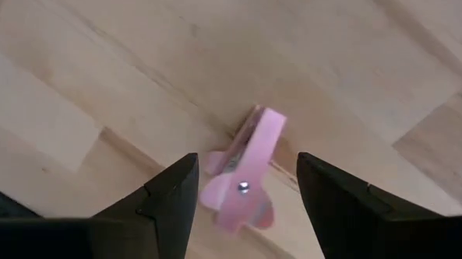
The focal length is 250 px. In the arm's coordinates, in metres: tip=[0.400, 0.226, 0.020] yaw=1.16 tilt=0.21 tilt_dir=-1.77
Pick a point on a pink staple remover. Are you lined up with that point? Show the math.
Pink staple remover: pixel (234, 195)
Spot straight below the gripper: (249, 162)
Offset right in the picture: about -0.005 m
Offset up in the picture: about -0.009 m
Picture right, in the arm's axes = (cos(yaw), sin(yaw)) = (cos(1.16), sin(1.16)) = (0.399, 0.917)
Picture up, in the arm's axes = (-sin(yaw), cos(yaw)) = (-0.917, 0.399)
Move = offset right * picture right + offset up * picture up = -0.005 * (0.399, 0.917) + (-0.009) * (-0.917, 0.399) = (0.006, -0.008) m
Target = tip + move = (0.400, 0.226) + (0.006, -0.008) = (0.406, 0.218) m
Length of the move = sqrt(0.006^2 + (-0.008)^2) = 0.010 m
Lined up (within 0.02 m)? 0.010 < 0.02, so yes
